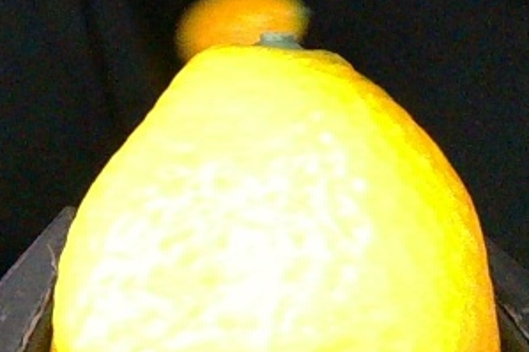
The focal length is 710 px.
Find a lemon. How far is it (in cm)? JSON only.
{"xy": [275, 283], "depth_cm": 6.8}
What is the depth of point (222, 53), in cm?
9.1
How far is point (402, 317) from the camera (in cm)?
6.7
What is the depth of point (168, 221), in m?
0.073
